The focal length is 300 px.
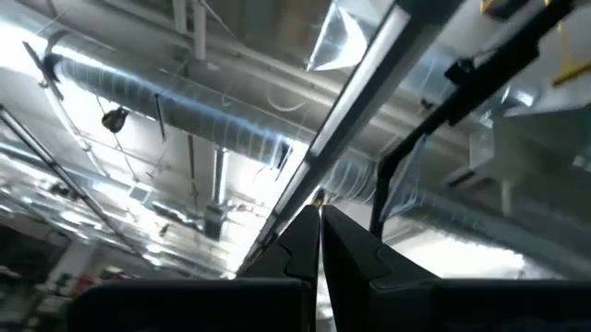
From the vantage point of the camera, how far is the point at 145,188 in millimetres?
2937

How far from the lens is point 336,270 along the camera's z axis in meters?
0.083

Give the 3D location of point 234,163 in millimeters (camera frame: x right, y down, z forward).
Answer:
(-484, -41, 2268)

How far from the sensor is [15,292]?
10.826 ft

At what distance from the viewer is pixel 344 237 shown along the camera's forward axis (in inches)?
3.11

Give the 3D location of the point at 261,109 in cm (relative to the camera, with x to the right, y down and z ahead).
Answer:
(-19.7, -32.6, 163.2)

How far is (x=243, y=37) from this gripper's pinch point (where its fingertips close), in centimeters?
142.7

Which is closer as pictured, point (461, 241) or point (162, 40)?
point (162, 40)

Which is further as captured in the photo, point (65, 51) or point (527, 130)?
point (65, 51)

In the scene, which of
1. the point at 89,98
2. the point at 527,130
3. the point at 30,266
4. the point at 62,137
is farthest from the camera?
the point at 30,266

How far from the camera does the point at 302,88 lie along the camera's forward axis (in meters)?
1.496

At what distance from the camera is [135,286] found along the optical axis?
3.5 centimetres

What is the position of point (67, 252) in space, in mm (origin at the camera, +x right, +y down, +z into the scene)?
(-2924, 1059, 3756)

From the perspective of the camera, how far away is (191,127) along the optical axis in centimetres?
172.2

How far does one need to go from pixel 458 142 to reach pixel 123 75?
5.888ft

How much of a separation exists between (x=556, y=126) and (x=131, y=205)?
3487mm

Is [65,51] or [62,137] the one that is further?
[62,137]

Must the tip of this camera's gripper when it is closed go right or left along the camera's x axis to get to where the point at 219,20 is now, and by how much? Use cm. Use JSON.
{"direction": "left", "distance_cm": 36.0}

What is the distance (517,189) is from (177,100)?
1.921 m

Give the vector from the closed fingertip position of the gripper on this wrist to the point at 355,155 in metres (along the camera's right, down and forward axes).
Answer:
(0.306, -0.095, 1.550)

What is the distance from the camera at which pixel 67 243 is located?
12.472 feet

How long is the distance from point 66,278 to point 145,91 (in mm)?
3350

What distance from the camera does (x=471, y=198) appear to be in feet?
5.911

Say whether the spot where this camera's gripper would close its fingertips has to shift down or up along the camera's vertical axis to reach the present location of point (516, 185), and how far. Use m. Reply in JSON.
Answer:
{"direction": "down", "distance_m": 0.072}

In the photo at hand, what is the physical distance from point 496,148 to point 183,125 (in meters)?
1.661

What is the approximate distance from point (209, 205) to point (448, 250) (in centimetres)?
209.9

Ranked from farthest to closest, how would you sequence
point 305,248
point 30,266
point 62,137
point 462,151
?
point 30,266 → point 62,137 → point 462,151 → point 305,248
